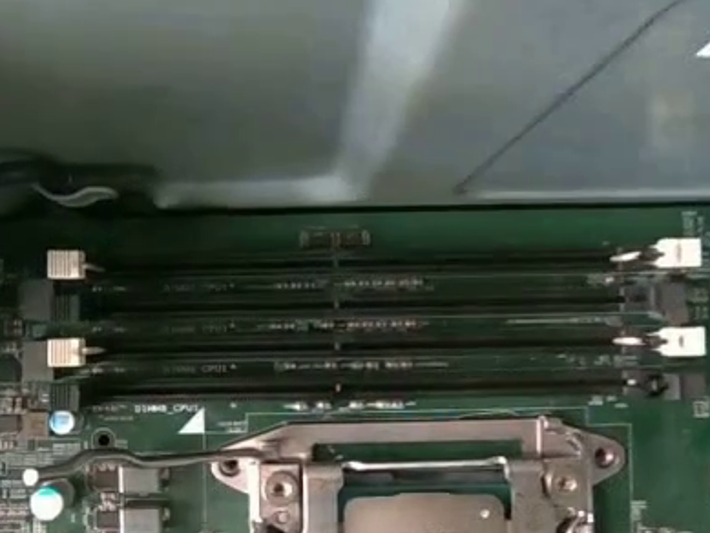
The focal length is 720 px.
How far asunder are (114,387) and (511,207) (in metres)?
0.111

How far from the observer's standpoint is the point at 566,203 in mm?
190

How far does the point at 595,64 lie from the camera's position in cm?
9.2

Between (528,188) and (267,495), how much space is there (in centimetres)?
9.6

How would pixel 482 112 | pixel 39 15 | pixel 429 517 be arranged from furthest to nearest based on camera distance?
1. pixel 429 517
2. pixel 482 112
3. pixel 39 15

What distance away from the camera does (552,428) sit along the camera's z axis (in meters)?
0.180

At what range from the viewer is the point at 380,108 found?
112mm

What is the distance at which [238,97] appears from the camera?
0.114 meters

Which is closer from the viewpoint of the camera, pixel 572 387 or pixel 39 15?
pixel 39 15

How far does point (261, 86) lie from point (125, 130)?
34mm

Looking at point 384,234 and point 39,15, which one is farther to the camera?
point 384,234

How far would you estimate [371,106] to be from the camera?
0.372 ft

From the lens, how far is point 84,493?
17.5 centimetres

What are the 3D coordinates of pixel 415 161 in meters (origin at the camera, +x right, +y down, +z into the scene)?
(0.011, -0.020, 0.141)

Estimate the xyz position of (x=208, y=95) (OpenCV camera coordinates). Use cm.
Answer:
(-2.3, -2.7, 11.3)

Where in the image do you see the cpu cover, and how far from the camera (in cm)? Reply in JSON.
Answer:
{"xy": [417, 438], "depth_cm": 18.1}

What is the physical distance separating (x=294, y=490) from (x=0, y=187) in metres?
0.096

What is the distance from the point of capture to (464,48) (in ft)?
0.284
